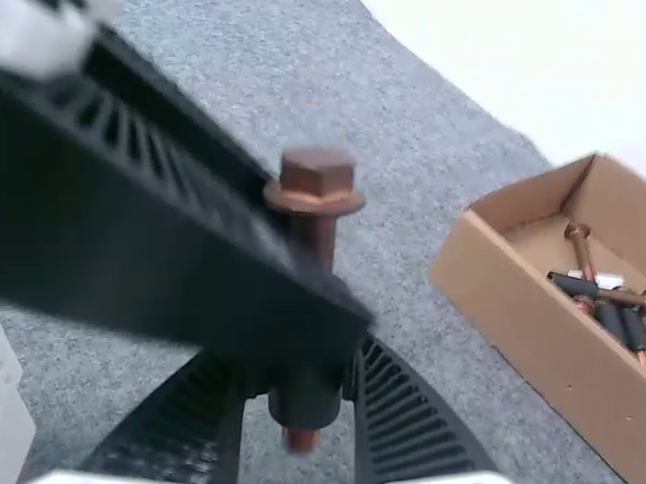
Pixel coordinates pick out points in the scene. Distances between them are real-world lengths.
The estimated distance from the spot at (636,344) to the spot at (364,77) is 14.6 inches.
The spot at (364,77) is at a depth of 21.6 inches.
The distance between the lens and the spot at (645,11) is 16.4 inches.
